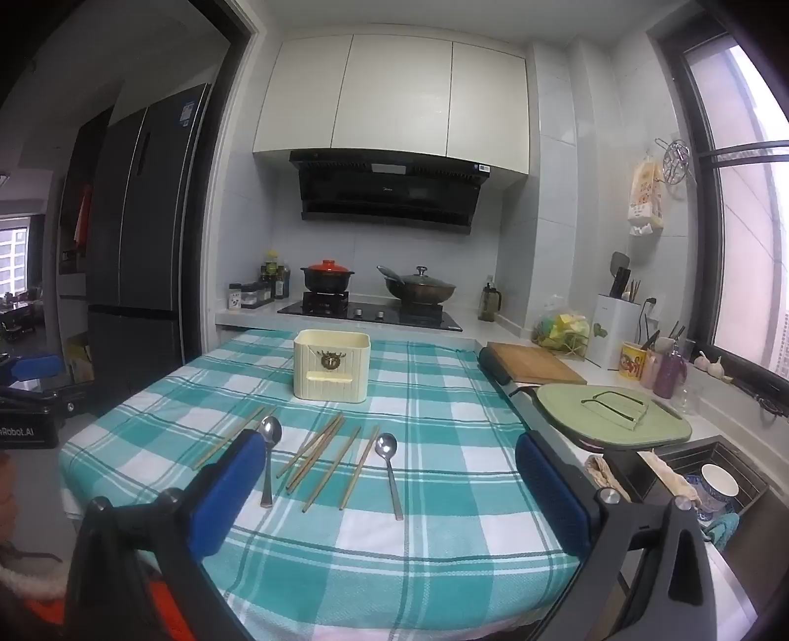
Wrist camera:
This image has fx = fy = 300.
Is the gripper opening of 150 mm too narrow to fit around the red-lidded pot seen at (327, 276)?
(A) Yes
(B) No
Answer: (A)
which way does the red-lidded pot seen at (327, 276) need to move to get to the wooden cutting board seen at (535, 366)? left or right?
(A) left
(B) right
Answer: (B)
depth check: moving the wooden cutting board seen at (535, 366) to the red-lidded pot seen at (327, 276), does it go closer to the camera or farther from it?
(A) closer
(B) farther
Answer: (B)
